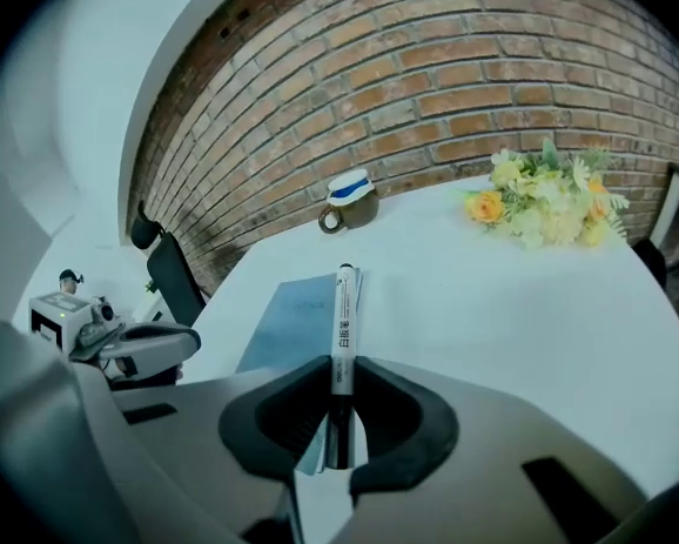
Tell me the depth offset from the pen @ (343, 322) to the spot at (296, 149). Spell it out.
Three hundred seventeen millimetres.
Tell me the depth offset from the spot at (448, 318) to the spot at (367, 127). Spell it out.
Two hundred nineteen millimetres.
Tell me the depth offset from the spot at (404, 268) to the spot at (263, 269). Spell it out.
One hundred eighty-two millimetres.
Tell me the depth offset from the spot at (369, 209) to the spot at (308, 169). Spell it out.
One hundred seventy-six millimetres.
